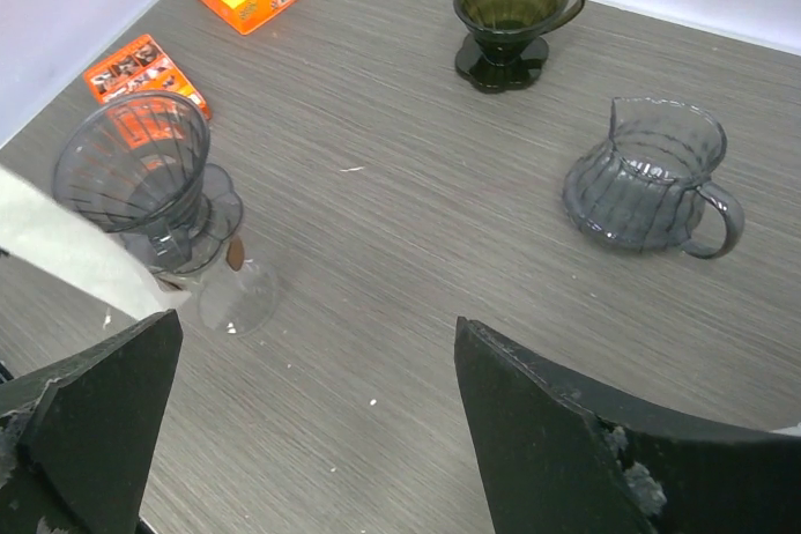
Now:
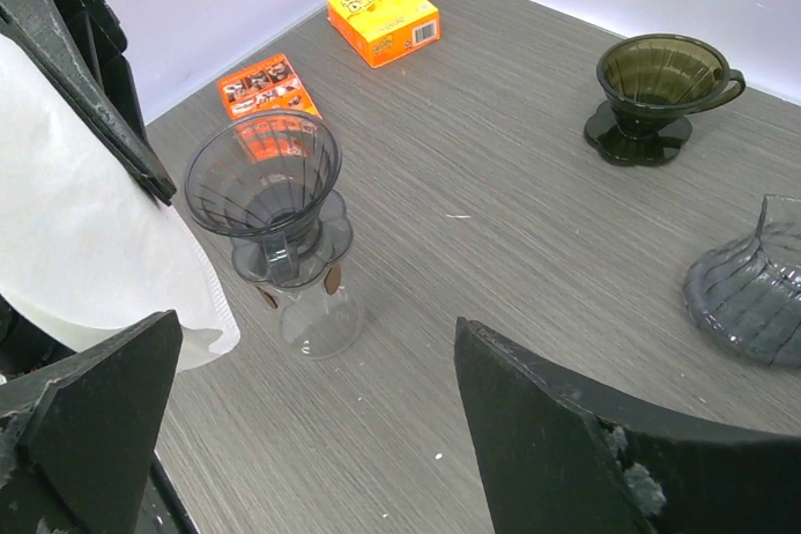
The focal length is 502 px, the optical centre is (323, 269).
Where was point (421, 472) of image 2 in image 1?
[359, 420]
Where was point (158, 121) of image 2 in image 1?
[29, 127]
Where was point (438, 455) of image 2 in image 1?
[373, 402]
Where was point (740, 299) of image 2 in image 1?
[608, 198]
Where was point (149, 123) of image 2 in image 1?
[19, 131]
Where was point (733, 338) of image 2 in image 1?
[609, 234]
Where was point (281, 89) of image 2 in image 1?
[152, 71]
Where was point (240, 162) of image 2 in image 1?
[111, 154]
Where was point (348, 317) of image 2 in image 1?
[264, 289]
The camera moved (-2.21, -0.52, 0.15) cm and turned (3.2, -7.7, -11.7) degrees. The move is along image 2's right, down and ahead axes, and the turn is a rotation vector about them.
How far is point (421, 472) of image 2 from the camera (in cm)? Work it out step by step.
In image 1: (359, 420)
Lens distortion: small
Without the rotation = (359, 420) rotated by (-3.2, 7.7, 11.7) degrees = (393, 465)
Shift in x = 393 - 421 = -28 px
Pixels from centre = 393 - 323 = 70 px
Depth = (focal length · move right - pixels from centre · move ahead) / shift = (502 · (-2.21) - 70 · 0.15) / (-28) = (-1109.42 - 10.5) / (-28) = -1119.92 / (-28) = 40.0 cm
